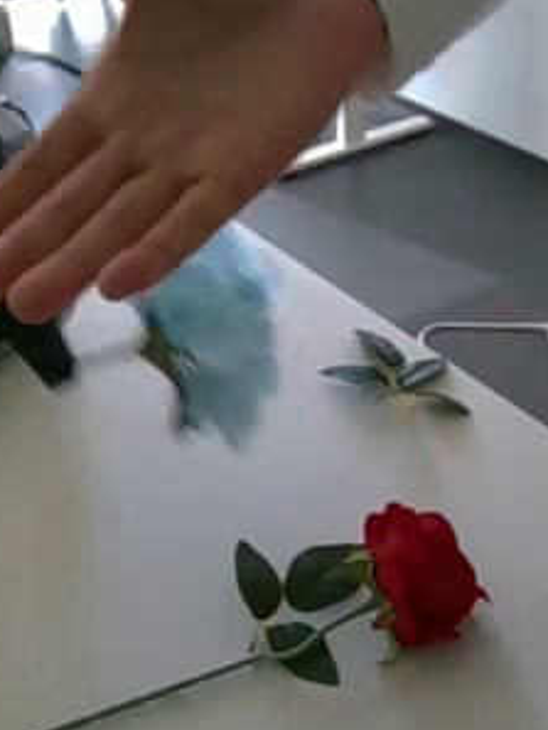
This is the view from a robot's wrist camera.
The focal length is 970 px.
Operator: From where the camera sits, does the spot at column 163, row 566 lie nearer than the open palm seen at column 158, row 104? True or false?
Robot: False.
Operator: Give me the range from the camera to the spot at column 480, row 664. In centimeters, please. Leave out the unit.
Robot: 56.9
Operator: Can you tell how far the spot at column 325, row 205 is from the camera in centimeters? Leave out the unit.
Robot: 285.1
